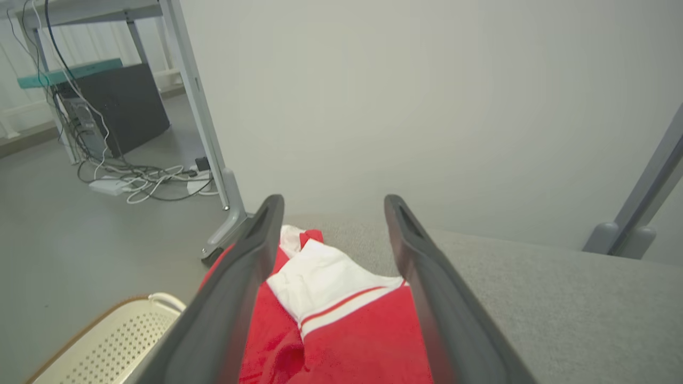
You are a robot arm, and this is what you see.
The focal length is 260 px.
Please tell me the depth of the cream perforated basket as seen from the camera.
About 49.8 cm
camera to the plain pale wall panel at pixel column 454, row 95 distance pls
About 50.3 cm
The grey floor at pixel column 64, row 240 nearer to the lens than the spot at pixel column 615, row 207? Yes or no?
No
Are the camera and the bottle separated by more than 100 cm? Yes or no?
I can't answer that: there isn't a bottle in the photo.
Where in the image do you see the dark cabinet, and how far from the camera (in cm)?
column 122, row 101, 148.1 cm
how far away is the spot at pixel column 344, row 127 from the camera in this shot
About 61.6 cm
